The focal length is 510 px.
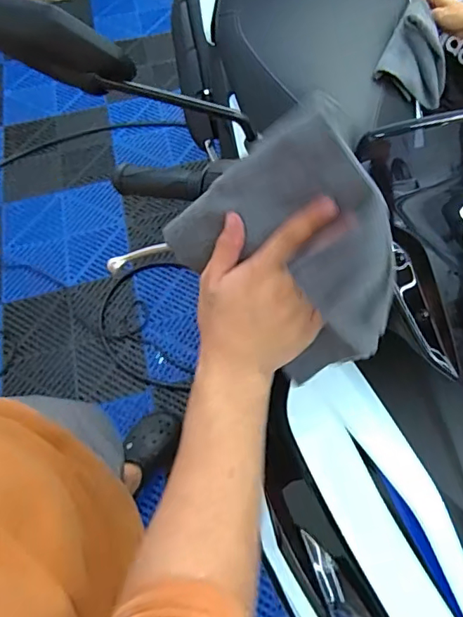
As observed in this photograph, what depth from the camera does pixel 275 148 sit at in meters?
0.397

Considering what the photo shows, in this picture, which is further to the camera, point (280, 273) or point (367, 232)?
point (280, 273)

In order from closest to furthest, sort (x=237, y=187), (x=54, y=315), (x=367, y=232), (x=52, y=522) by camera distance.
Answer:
(x=367, y=232) < (x=52, y=522) < (x=237, y=187) < (x=54, y=315)

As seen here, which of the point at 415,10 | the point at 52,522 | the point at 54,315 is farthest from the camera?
the point at 54,315

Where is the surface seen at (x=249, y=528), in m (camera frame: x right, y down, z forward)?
(0.016, 0.146, 0.381)

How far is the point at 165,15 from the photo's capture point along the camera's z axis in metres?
2.085

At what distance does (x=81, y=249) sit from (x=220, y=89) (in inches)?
27.42

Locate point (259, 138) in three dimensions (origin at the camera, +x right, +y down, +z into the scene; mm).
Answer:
(25, -151, 422)

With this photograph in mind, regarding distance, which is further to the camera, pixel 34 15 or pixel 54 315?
pixel 54 315

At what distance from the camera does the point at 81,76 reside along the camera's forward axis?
1.282 feet

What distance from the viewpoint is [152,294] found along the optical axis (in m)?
1.635

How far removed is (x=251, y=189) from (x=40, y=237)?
1.442 meters

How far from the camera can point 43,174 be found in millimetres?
1840

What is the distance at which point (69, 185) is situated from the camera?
182.7 centimetres

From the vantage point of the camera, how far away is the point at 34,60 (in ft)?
1.249

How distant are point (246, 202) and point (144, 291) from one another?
1247 mm

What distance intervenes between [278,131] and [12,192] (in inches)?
65.43

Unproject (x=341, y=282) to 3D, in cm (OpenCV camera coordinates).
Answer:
(8.3, -2.3, 37.5)

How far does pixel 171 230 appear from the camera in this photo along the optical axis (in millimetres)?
479

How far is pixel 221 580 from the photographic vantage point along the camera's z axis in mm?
353

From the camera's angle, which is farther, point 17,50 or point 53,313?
point 53,313

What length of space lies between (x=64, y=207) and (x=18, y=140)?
358 millimetres

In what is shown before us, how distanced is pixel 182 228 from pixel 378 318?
0.637 ft
